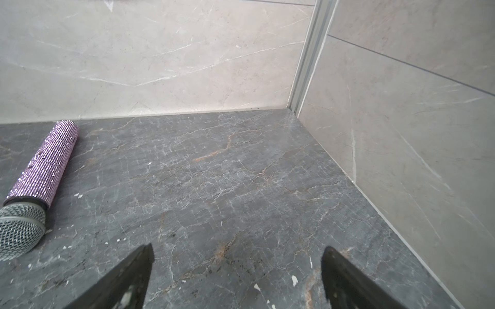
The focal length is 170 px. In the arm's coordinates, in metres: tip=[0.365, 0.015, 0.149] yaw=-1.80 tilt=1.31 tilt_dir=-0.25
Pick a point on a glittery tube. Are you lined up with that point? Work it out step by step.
Glittery tube: pixel (36, 183)
Spot straight below the gripper: (224, 308)
Gap right in the picture ~ -0.258 m
Gap up in the picture ~ 0.113 m
Picture right, in the arm's axes = (cos(yaw), sin(yaw)) = (cos(-1.80), sin(-1.80)) = (-0.227, -0.974)
Picture up, in the arm's axes = (-sin(yaw), cos(yaw)) = (0.974, -0.227)
Move = gap right * picture right + gap up * picture up = -0.258 * (-0.227, -0.974) + 0.113 * (0.974, -0.227) = (0.169, 0.226) m
New position = tip + move = (0.365, 0.015) + (0.169, 0.226) = (0.534, 0.241) m
Length of the move = sqrt(0.169**2 + 0.226**2) = 0.282 m
Lined up (within 0.02 m)? 0.282 >= 0.02, so no
